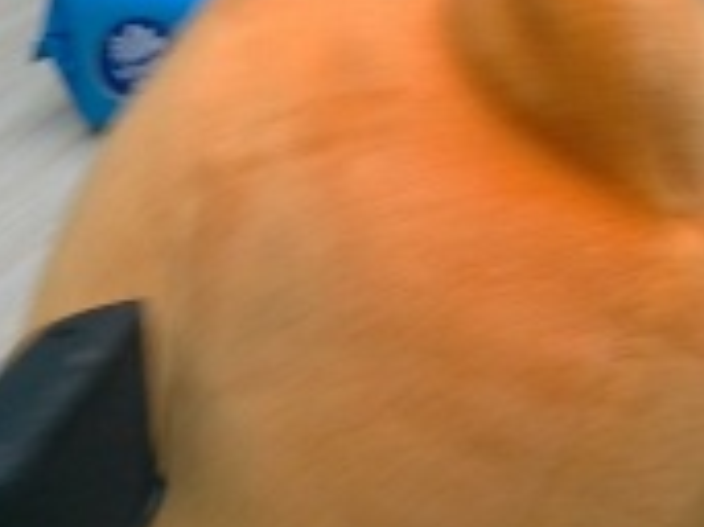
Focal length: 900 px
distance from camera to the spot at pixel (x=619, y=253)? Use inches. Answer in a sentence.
The camera sees the spot at pixel (x=619, y=253) at a depth of 3.0 in.
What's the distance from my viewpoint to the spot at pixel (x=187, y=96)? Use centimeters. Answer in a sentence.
The camera is separated from the spot at pixel (x=187, y=96) by 11.0 cm.
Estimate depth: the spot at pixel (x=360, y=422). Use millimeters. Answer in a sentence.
The distance from the camera to the spot at pixel (x=360, y=422) is 88 mm.
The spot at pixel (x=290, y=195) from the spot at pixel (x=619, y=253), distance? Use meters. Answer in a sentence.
The straight-line distance between the spot at pixel (x=290, y=195) and the spot at pixel (x=619, y=253) is 0.037 m.
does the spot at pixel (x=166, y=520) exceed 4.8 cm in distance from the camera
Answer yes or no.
yes
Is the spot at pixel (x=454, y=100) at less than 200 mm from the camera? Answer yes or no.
yes
